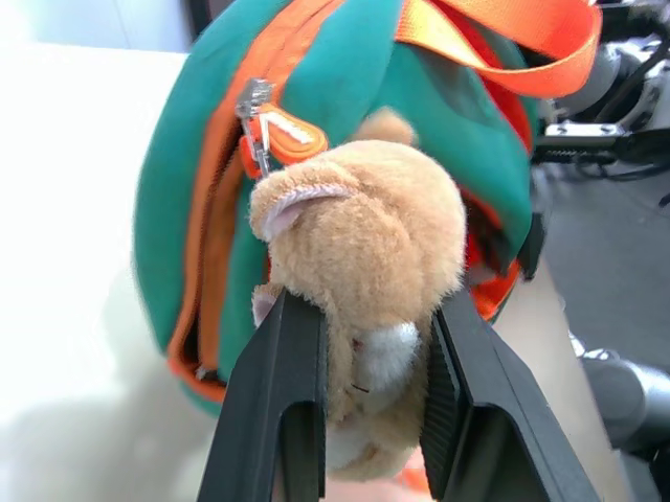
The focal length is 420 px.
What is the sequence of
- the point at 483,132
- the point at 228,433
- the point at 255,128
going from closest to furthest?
1. the point at 228,433
2. the point at 255,128
3. the point at 483,132

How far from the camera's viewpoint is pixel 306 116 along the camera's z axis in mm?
112

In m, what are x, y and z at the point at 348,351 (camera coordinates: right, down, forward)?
(0.002, 0.018, 0.073)

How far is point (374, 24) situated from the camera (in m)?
0.124

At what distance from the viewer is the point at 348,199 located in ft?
0.242

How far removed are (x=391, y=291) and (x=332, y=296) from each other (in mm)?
10

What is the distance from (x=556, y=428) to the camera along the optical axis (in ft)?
0.197

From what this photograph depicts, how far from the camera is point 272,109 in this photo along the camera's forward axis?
0.364 feet

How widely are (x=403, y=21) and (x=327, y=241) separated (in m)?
0.094

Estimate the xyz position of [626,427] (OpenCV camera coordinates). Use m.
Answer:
(0.267, 0.160, 0.373)

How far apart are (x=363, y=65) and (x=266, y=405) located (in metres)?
0.098

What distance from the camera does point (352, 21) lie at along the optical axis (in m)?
0.124

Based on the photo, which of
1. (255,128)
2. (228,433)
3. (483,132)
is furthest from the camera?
(483,132)

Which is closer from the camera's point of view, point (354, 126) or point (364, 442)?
point (364, 442)

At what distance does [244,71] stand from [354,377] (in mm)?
98

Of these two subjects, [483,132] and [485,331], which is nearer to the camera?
[485,331]

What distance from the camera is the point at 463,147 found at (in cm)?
14.8

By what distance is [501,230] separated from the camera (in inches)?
6.97

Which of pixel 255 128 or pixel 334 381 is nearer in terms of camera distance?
pixel 334 381

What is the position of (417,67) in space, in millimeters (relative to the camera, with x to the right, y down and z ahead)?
(26, -59, 130)

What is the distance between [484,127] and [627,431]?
1.218ft

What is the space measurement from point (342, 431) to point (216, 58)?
0.380 ft

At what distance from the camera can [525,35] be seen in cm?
15.5
